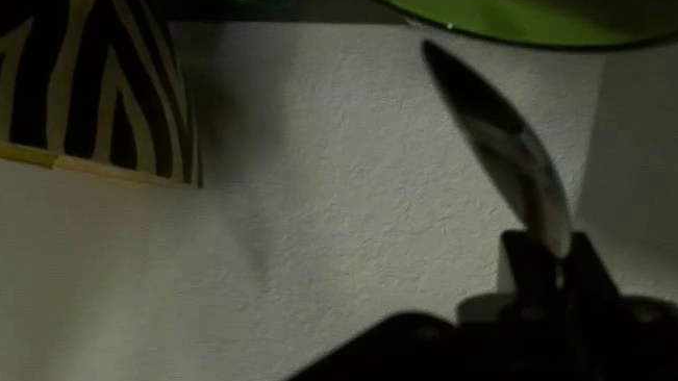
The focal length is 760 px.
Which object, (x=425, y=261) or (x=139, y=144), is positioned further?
(x=425, y=261)

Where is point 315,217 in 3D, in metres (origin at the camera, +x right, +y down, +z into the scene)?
(-0.018, 0.021, 0.612)

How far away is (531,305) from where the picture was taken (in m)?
0.127

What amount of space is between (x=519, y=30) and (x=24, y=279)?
744mm

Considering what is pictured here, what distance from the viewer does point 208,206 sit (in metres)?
0.684

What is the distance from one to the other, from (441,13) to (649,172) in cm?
32.5

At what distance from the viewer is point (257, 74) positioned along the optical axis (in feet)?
2.219

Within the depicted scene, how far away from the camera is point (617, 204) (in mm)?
474

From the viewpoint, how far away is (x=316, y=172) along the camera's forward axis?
0.621 m

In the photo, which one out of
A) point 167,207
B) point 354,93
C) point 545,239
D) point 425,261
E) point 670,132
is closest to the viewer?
point 545,239

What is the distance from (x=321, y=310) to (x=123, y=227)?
250mm

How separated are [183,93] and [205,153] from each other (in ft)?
0.409

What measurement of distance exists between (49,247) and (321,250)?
0.344 metres

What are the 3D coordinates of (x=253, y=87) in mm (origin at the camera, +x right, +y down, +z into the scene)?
(-73, -90, 677)

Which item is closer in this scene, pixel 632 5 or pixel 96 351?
pixel 632 5

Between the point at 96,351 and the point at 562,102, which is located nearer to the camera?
the point at 562,102

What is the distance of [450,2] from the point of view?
186 mm

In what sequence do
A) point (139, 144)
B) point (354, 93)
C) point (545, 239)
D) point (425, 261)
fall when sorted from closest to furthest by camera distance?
point (545, 239), point (139, 144), point (425, 261), point (354, 93)

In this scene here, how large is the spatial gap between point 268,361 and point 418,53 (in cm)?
27.0

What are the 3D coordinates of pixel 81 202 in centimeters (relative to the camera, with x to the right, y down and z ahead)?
(-25.5, 1.2, 78.8)

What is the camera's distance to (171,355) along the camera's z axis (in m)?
0.676

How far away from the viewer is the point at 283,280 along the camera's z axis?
0.619 metres

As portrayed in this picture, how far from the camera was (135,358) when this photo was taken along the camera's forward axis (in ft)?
2.302
